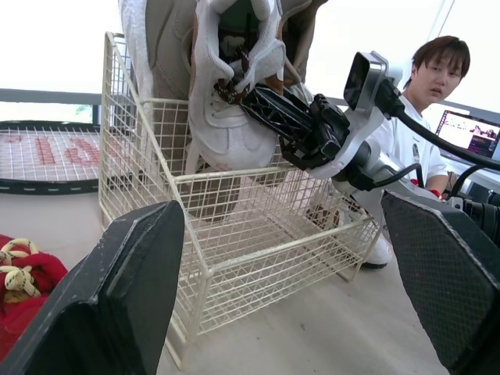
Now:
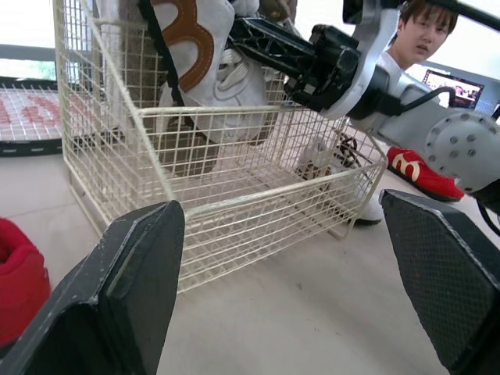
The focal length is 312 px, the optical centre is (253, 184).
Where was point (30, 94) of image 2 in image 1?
[71, 136]
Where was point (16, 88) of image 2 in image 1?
[60, 131]
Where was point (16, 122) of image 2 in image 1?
[59, 163]
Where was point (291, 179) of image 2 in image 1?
[302, 222]
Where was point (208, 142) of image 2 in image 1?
[227, 192]
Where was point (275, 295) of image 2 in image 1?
[284, 336]
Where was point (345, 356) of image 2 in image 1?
out of view
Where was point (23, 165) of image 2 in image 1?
[63, 203]
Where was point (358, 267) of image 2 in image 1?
[365, 311]
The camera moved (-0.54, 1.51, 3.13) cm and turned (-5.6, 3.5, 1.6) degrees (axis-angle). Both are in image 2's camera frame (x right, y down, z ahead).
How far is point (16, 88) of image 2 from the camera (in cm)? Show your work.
In image 1: (60, 131)
Lens distortion: small
With the camera's turn undone = (60, 131) rotated by (5.6, -3.5, -1.6) degrees = (26, 102)
Shift in y = 102 - 88 = 14 px
Pixels from centre = 102 - 184 = -82 px
Depth = (focal length * move down - pixels from centre * move ahead) / shift = (312 * 1.51 - (-82) * 3.13) / 14 = (471.12 - (-256.66)) / 14 = 727.78 / 14 = 52.0 cm
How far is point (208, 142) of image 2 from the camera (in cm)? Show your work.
In image 1: (227, 192)
Lens distortion: small
With the camera's turn undone = (227, 192) rotated by (5.6, -3.5, -1.6) degrees = (207, 162)
Shift in y = 162 - 142 = 20 px
Pixels from centre = 162 - 184 = -22 px
Depth = (focal length * move down - pixels from centre * move ahead) / shift = (312 * 1.51 - (-22) * 3.13) / 20 = (471.12 - (-68.86)) / 20 = 539.98 / 20 = 27.0 cm
